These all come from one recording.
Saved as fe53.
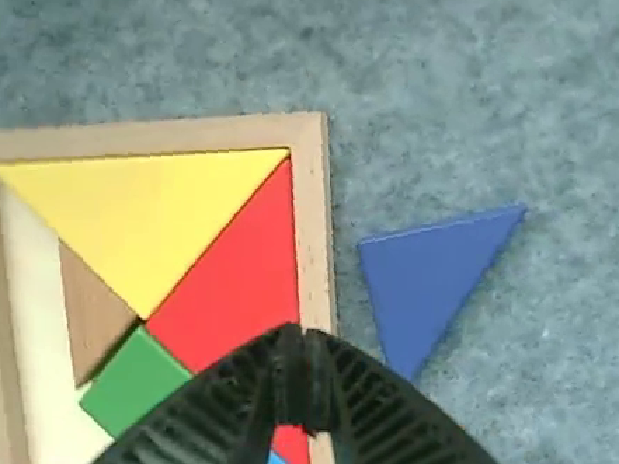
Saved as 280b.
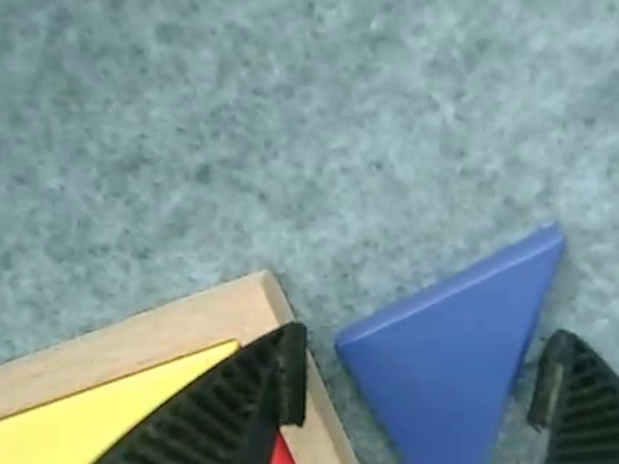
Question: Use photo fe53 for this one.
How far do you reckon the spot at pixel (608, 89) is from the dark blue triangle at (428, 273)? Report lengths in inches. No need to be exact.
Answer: 3 inches.

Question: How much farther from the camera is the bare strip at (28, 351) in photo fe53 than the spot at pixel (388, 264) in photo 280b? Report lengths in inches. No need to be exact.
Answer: 4 inches.

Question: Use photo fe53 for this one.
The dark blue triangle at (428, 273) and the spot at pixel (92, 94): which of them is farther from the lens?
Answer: The spot at pixel (92, 94).

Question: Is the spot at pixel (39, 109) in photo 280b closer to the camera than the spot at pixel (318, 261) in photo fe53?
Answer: Yes.

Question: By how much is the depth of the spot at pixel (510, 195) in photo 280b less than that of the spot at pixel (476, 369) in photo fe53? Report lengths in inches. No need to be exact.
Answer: 3 inches.

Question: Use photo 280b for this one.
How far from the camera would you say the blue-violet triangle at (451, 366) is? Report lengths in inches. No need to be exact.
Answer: 4 inches.

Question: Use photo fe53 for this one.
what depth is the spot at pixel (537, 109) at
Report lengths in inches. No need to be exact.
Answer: 7 inches.

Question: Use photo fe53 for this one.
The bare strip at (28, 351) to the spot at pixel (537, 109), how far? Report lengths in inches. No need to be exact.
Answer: 7 inches.

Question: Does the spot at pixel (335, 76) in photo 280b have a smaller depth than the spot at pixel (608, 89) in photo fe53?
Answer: Yes.

